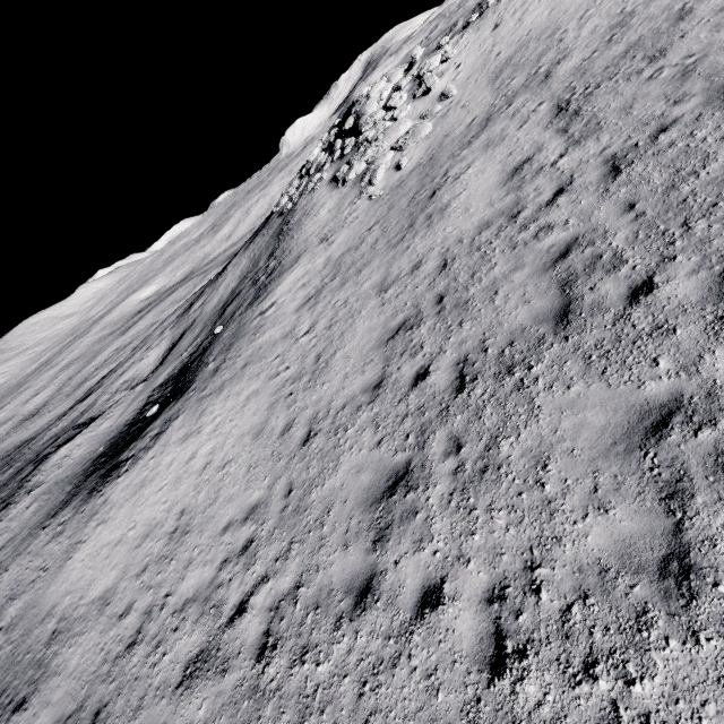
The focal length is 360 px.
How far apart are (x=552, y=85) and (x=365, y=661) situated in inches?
617

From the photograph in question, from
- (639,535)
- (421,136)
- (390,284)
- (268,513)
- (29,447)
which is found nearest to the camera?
(639,535)

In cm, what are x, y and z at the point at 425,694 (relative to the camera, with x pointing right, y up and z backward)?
(80, -416, -454)

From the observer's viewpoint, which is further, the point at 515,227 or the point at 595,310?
the point at 515,227

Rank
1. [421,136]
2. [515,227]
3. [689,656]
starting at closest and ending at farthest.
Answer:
[689,656]
[515,227]
[421,136]

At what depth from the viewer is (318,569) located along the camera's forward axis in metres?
6.56

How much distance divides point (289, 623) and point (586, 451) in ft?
18.4

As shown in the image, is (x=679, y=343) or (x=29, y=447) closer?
(x=679, y=343)

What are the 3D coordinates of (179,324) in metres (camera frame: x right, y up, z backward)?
(-15.72, 3.26, -31.16)

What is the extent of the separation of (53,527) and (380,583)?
1546 centimetres

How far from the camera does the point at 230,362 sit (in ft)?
48.6

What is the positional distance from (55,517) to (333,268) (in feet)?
50.2

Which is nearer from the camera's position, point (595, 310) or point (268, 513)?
point (595, 310)

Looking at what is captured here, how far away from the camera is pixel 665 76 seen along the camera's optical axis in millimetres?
8625

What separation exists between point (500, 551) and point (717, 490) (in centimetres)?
255

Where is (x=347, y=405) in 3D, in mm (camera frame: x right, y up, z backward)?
(-347, -1068, -8875)

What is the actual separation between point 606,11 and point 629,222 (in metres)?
10.4

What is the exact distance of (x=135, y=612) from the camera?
8.73 meters

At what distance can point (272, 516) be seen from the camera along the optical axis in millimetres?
8125

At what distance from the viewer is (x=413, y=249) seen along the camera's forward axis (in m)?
11.4

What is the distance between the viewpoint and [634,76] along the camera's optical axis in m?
9.34

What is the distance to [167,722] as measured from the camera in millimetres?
6418

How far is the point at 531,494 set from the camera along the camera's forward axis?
5.16m
